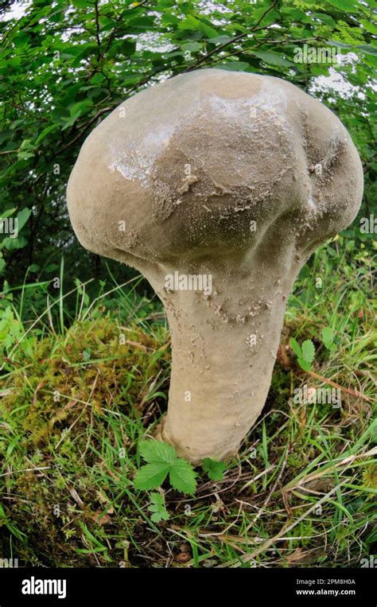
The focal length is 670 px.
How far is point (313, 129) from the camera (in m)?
0.21
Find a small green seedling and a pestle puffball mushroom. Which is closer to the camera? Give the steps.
Small green seedling: at (164, 468), depth ≈ 24.9 cm
Pestle puffball mushroom: at (217, 228), depth ≈ 19.7 cm
Compare the depths: 19.7 < 24.9
Answer: pestle puffball mushroom
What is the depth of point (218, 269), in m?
0.22
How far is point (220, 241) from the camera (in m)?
0.20
